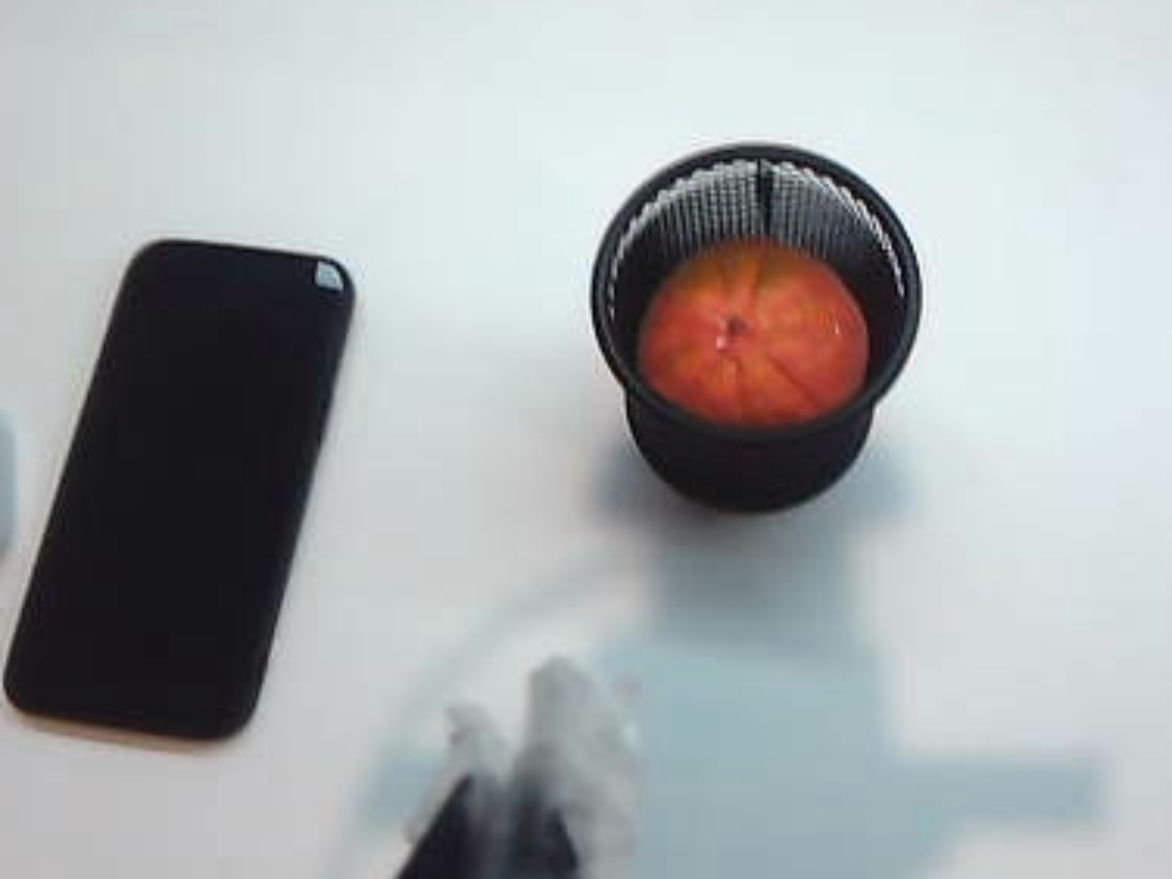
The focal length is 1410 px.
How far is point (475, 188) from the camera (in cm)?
52.3
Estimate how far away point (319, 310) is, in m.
0.49
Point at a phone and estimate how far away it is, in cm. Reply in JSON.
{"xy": [157, 587], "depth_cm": 45.9}
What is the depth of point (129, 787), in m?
0.45
